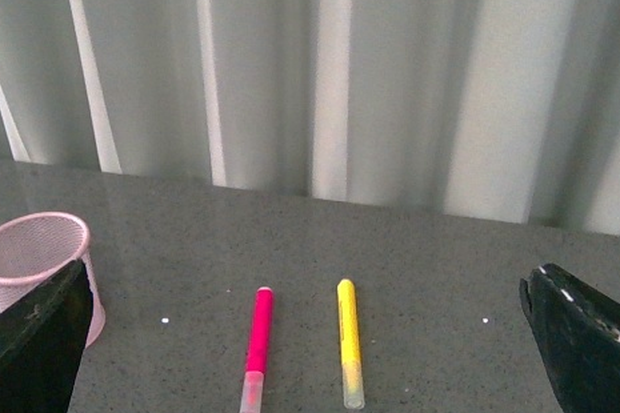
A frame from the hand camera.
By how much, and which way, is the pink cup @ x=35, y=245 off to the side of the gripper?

I'd say 21 cm left.

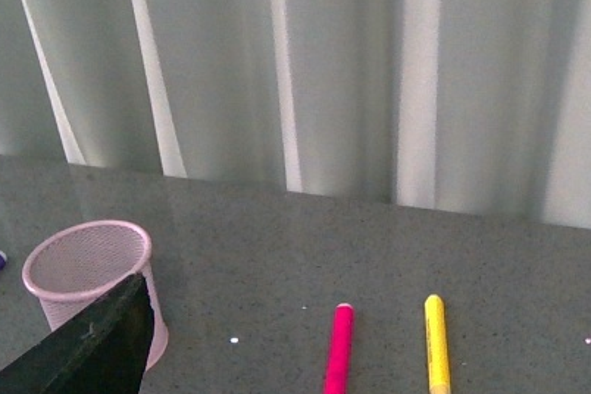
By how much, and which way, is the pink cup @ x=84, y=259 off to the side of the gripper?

I'd say 21 cm left.

